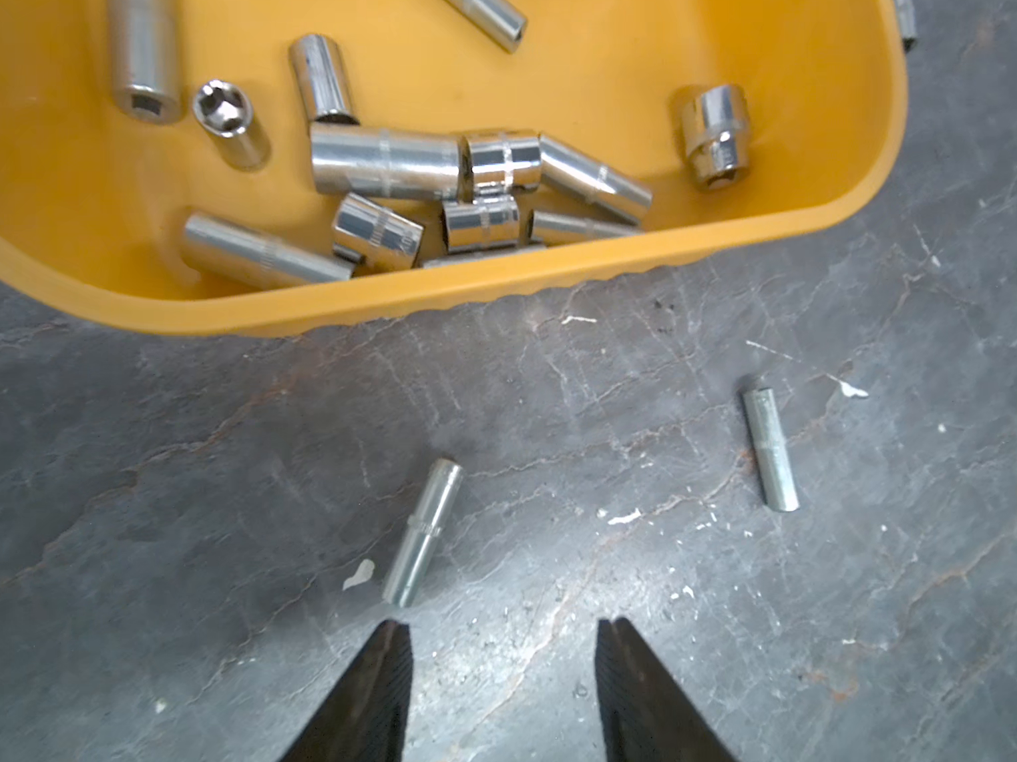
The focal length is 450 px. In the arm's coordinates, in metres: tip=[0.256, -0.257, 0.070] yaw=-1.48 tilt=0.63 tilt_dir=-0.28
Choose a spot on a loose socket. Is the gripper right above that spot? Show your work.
Loose socket: pixel (423, 532)
Where the gripper would land: (454, 559)
Gap right in the image ≈ -0.011 m
Gap up in the image ≈ 0.010 m
Image right, in the arm's axes = (cos(yaw), sin(yaw)) = (cos(-1.48), sin(-1.48)) = (0.091, -0.996)
Image up, in the arm's axes = (-sin(yaw), cos(yaw)) = (0.996, 0.091)
Move = gap right × image right + gap up × image up = -0.011 × (0.091, -0.996) + 0.010 × (0.996, 0.091) = (0.009, 0.012) m
Goal = tip + move = (0.256, -0.257) + (0.009, 0.012) = (0.265, -0.245) m
Distance to move = √(0.009² + 0.012²) = 0.015 m
Lined up (within 0.02 m)? 0.015 < 0.02, so yes
